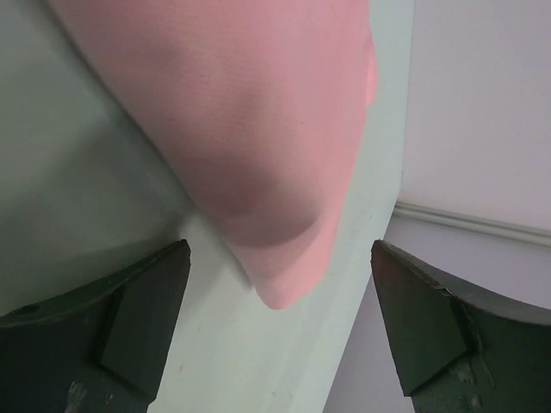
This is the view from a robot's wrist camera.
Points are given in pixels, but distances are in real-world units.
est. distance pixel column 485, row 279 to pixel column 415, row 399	69.1 cm.
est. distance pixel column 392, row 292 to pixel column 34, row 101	12.3 cm.
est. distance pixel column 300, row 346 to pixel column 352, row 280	18.5 cm.
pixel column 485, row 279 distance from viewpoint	67.3 cm.
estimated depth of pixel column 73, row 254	10.6 cm.
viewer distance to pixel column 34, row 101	8.8 cm.
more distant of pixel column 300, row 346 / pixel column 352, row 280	Pixel column 352, row 280.
